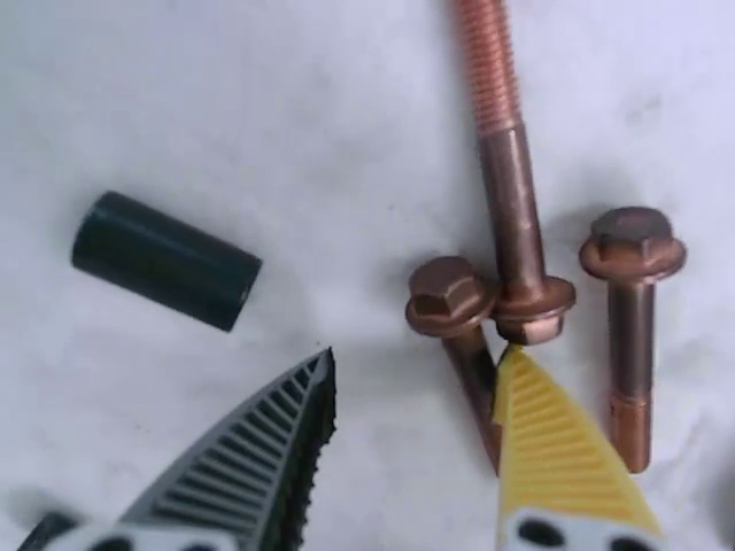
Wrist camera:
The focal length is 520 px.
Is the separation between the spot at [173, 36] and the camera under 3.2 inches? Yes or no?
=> no
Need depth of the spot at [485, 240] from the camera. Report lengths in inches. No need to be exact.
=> 5 inches
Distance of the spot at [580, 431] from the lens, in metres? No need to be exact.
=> 0.10 metres
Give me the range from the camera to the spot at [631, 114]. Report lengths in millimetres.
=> 116 millimetres
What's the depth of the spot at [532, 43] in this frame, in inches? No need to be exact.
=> 4 inches
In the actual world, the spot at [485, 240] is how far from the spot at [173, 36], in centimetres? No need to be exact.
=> 8 centimetres
